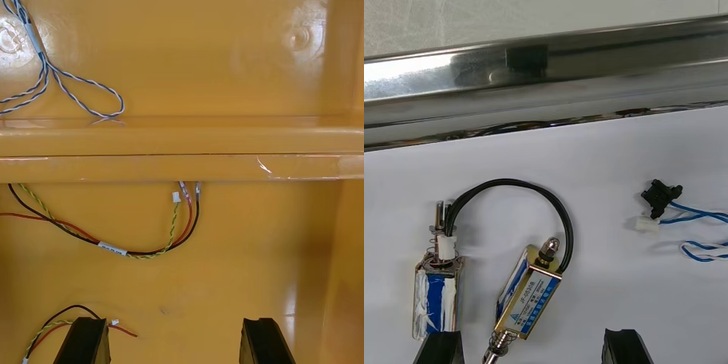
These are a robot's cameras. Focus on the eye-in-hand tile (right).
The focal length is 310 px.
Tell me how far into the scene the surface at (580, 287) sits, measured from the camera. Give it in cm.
12.8cm or so.
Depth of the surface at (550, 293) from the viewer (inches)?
Estimated at 4.4in.
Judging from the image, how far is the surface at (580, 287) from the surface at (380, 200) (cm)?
Close to 8.5cm.
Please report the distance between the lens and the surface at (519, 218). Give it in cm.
Estimated at 11.9cm.
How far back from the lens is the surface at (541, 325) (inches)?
That's 5.1in.
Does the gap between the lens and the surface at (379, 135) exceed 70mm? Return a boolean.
True
